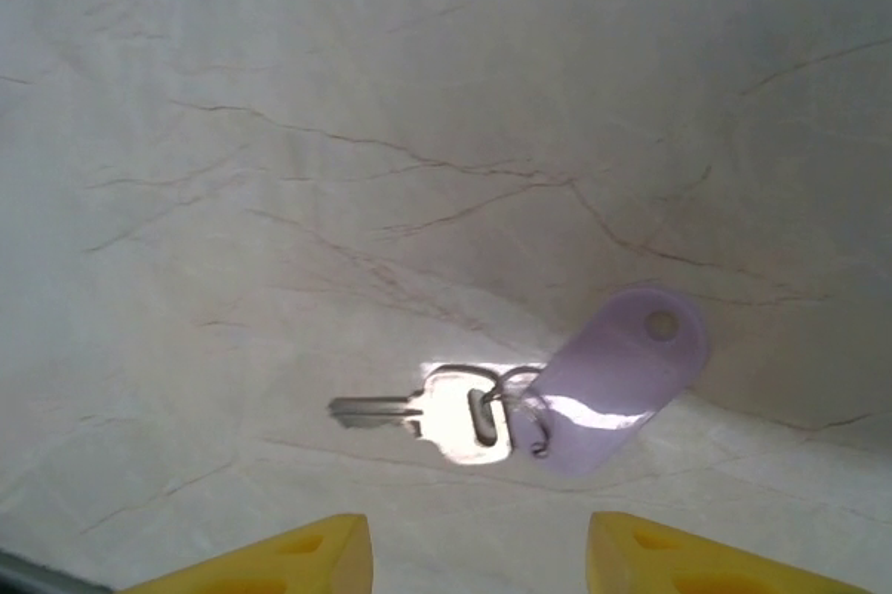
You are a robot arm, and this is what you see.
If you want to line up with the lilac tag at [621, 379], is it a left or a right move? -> Right
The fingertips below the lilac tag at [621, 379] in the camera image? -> Yes
